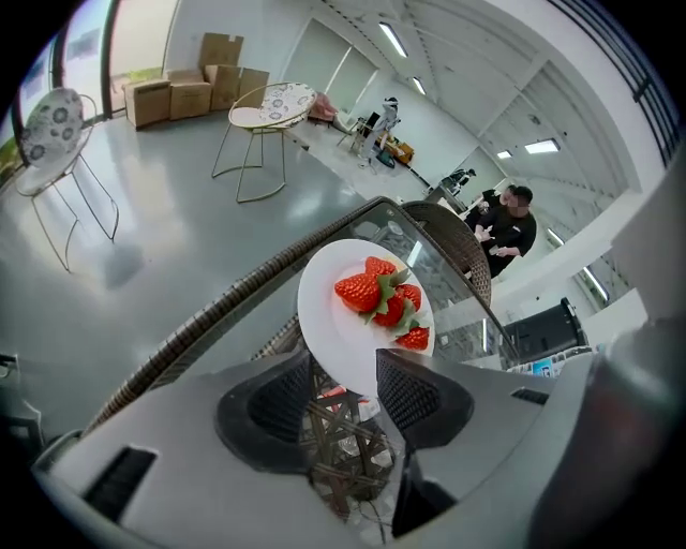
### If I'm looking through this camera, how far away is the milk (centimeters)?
I'd need a view that shows the milk, and this one doesn't.

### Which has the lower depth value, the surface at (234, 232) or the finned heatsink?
This image doesn't seem to have a finned heatsink in it.

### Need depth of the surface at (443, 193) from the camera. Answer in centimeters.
Around 276.4cm.

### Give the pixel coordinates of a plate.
(333, 326)

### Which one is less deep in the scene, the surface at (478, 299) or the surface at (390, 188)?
Closer: the surface at (478, 299)

